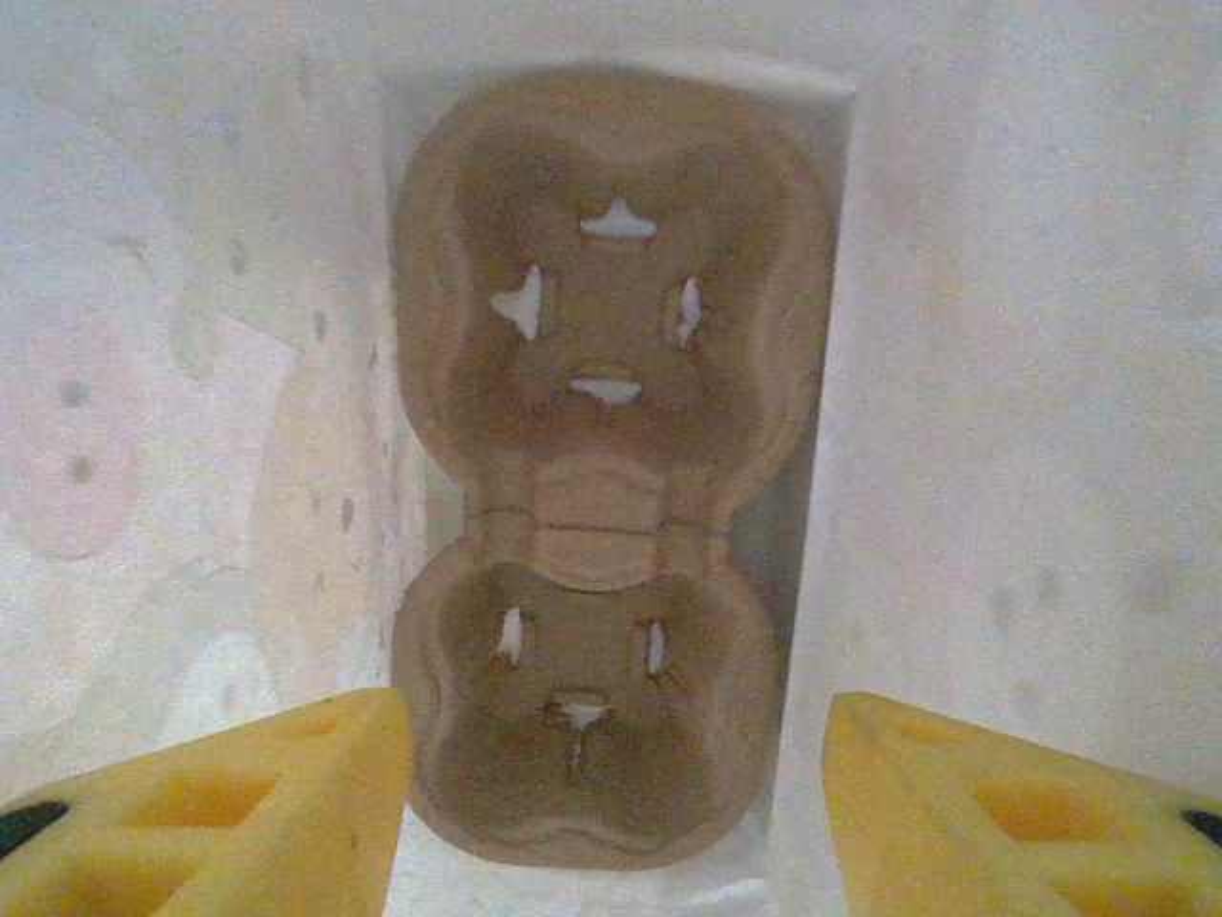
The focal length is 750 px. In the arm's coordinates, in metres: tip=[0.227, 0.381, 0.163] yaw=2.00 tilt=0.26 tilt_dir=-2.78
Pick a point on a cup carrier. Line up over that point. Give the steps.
Cup carrier: at (596, 478)
Where the gripper would land: (609, 497)
Error right in the picture ≈ -0.003 m
Error up in the picture ≈ 0.005 m
Picture right, in the arm's axes = (cos(yaw), sin(yaw)) = (cos(2.00), sin(2.00)) = (-0.416, 0.909)
Picture up, in the arm's axes = (-sin(yaw), cos(yaw)) = (-0.909, -0.416)
Move = error right × picture right + error up × picture up = -0.003 × (-0.416, 0.909) + 0.005 × (-0.909, -0.416) = (-0.003, -0.005) m
Goal = tip + move = (0.227, 0.381) + (-0.003, -0.005) = (0.224, 0.376) m
Length of the move = √((-0.003)² + (-0.005)²) = 0.006 m
Lined up before the move (within 0.02 m)? 0.006 < 0.02, so yes
